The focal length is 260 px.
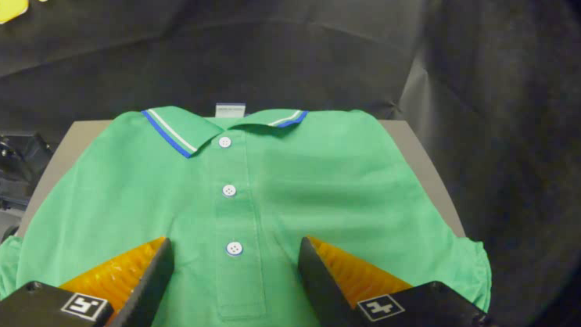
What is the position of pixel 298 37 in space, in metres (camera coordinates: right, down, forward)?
(0.032, -0.340, 0.541)

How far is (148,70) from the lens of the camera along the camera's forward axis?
50.9cm

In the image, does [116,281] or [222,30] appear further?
[222,30]

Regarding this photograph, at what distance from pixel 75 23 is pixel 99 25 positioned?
6.1cm

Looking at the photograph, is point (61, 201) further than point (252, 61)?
No

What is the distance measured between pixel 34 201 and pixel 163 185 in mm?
137

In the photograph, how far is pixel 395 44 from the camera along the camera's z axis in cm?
51.4

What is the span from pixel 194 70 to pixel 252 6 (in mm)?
228

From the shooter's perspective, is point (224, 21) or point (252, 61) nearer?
point (224, 21)

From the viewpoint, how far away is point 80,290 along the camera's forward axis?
0.220 ft

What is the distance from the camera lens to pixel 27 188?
25.4 centimetres

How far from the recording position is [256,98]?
67.4 cm

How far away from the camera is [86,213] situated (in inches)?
5.38

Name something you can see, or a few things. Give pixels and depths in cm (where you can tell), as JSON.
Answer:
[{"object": "green short-sleeved polo shirt", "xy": [234, 205]}, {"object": "flat grey table", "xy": [421, 159]}, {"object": "black cloth wall", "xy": [219, 42], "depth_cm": 51.0}]

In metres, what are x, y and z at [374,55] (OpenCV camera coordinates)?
(0.215, -0.293, 0.549)

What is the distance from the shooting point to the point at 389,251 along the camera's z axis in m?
0.151

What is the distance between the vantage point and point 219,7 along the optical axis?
1.414 feet

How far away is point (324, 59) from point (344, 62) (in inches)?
2.05
